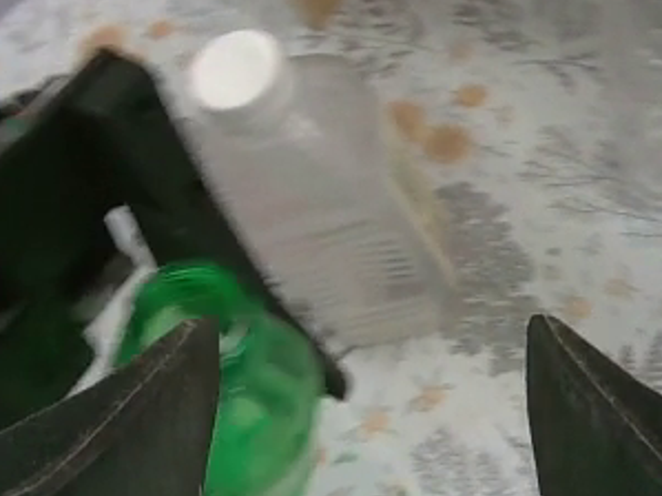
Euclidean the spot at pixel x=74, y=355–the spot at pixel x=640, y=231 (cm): 34.0
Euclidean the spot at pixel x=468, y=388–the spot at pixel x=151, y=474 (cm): 40.2
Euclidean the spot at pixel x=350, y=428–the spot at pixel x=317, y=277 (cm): 12.1
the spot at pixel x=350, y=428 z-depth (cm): 50.8
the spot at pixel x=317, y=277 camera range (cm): 43.0
